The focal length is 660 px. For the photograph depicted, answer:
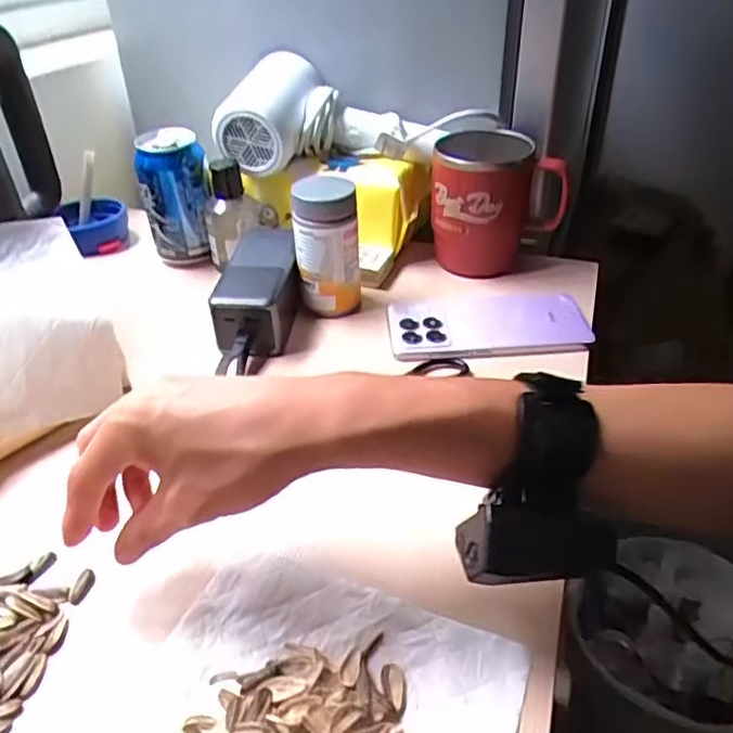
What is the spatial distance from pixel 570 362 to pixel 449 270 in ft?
0.501

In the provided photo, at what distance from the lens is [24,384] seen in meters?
0.428

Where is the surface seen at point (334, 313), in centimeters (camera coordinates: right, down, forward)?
(-2.7, -4.4, 55.6)

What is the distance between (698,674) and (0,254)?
0.872 metres

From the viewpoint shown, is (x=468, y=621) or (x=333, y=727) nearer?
(x=333, y=727)

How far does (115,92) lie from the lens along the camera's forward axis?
0.726m

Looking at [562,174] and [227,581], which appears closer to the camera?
[227,581]

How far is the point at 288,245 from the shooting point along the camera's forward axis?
1.784 ft

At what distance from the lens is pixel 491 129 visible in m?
0.601

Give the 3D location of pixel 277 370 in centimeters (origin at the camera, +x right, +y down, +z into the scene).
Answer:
(-7.0, 0.3, 51.6)

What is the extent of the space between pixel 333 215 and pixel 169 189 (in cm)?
18.3

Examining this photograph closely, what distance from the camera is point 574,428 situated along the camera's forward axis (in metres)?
0.297

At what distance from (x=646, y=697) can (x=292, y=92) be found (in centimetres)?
77.2

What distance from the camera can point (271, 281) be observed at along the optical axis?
1.722 feet

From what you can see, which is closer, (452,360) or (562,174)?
(452,360)

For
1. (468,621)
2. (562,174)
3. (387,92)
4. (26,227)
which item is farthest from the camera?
(387,92)

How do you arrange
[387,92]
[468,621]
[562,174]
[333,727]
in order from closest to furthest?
[333,727]
[468,621]
[562,174]
[387,92]

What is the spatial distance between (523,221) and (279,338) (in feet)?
0.837

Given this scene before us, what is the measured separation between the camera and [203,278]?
0.634 metres

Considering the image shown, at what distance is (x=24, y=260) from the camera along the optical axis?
0.467 m

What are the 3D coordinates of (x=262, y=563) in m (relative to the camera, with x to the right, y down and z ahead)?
(-0.056, 0.107, 0.359)

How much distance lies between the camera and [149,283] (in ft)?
2.114

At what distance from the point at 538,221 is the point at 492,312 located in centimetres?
13.2
